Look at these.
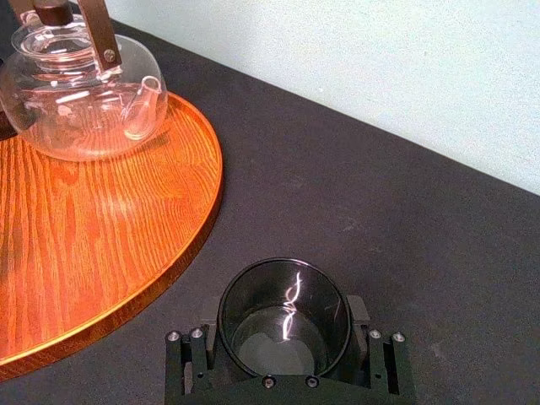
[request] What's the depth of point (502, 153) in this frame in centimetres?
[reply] 32
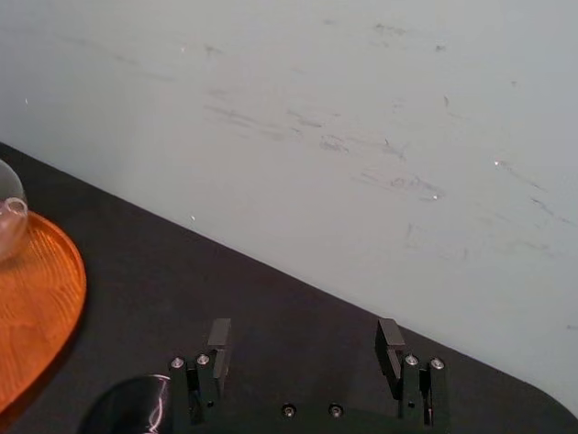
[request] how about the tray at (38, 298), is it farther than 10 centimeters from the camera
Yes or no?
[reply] yes
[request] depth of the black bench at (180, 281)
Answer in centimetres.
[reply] 38
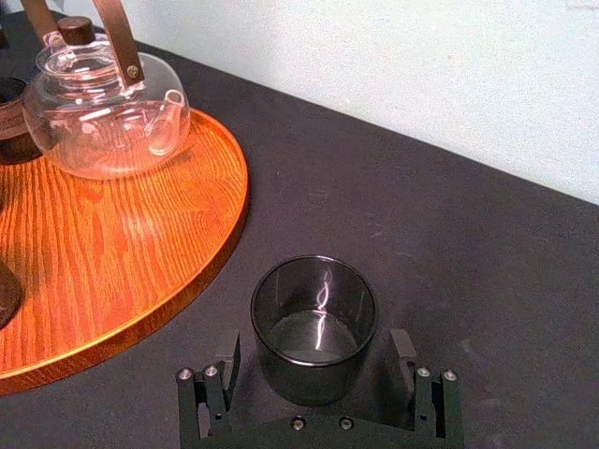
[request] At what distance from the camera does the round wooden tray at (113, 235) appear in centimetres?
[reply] 30
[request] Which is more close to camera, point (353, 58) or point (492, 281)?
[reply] point (492, 281)
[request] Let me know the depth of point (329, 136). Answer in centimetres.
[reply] 41
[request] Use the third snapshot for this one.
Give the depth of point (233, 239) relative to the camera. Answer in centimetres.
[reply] 29
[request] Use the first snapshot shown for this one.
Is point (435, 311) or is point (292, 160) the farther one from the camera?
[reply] point (292, 160)
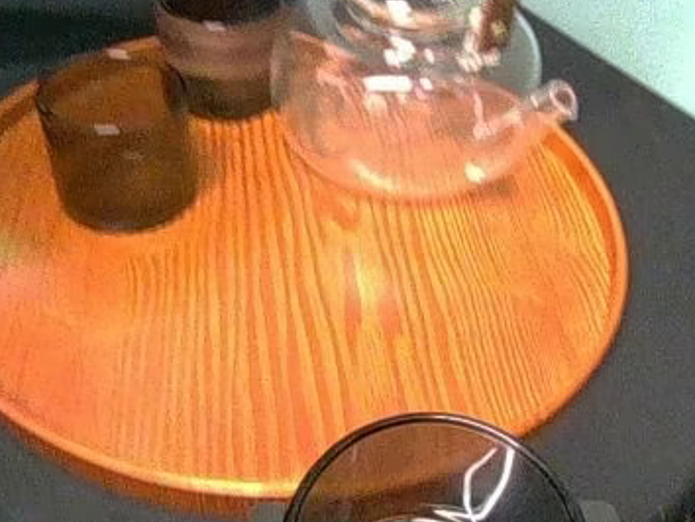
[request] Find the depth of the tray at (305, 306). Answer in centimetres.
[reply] 35
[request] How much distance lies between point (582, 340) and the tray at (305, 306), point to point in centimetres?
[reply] 12
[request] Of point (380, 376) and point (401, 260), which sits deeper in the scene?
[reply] point (401, 260)
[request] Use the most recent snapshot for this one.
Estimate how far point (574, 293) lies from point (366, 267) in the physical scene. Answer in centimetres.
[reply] 10
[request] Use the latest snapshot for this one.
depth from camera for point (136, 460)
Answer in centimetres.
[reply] 28
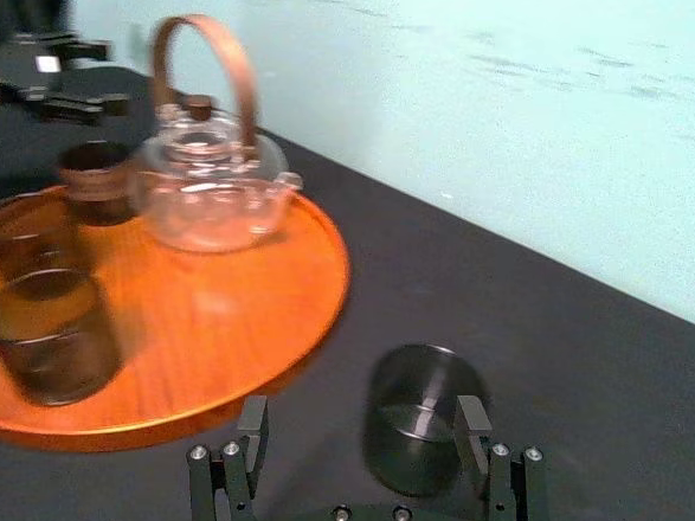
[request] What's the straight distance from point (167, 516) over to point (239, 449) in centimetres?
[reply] 13
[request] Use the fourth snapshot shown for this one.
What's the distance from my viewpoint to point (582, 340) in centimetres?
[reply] 34
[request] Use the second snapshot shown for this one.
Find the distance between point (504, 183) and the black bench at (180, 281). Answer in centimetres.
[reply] 34
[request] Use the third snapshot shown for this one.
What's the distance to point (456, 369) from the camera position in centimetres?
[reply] 22
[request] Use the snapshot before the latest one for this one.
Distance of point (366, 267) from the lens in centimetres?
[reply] 37
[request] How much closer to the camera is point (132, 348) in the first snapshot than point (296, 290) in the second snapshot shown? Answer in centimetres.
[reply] 22
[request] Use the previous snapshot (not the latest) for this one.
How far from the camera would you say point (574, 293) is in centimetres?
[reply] 36
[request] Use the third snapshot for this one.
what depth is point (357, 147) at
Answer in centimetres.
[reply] 39
